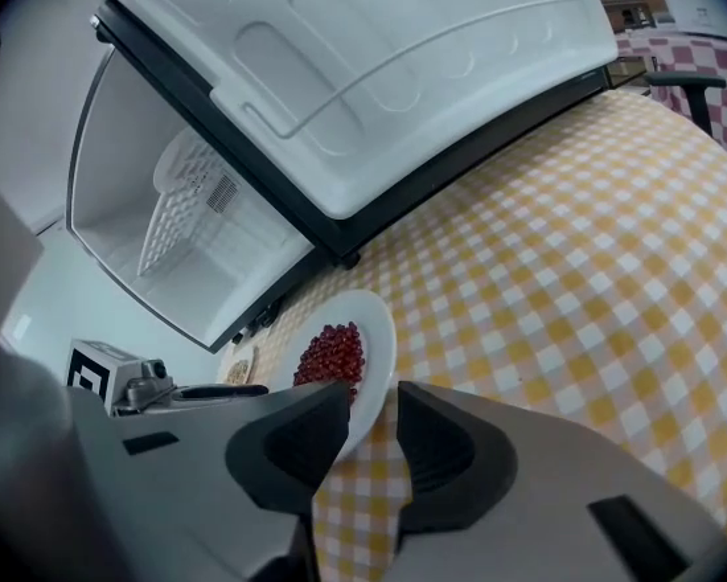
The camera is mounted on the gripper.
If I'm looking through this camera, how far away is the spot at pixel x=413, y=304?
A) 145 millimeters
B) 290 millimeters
A
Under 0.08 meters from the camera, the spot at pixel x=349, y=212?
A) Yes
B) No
B
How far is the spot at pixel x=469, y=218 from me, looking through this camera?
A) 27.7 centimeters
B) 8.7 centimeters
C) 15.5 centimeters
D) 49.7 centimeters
C
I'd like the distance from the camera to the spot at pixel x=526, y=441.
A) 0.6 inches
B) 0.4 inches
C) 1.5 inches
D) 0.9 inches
C
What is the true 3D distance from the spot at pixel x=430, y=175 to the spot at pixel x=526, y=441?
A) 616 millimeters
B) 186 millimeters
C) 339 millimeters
B
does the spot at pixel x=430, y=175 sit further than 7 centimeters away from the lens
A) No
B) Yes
B
